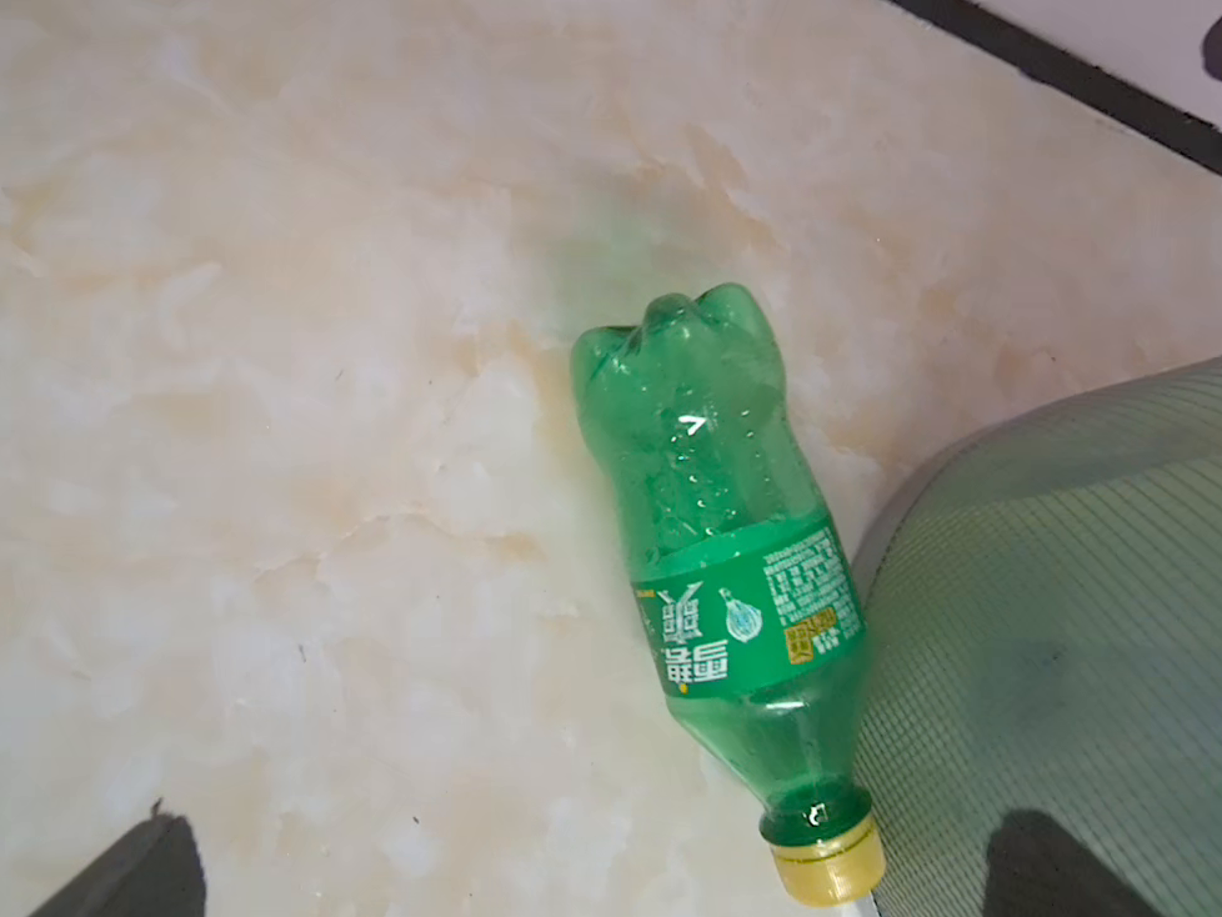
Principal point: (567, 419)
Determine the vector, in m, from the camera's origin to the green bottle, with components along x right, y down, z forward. (0.041, 0.047, 0.220)
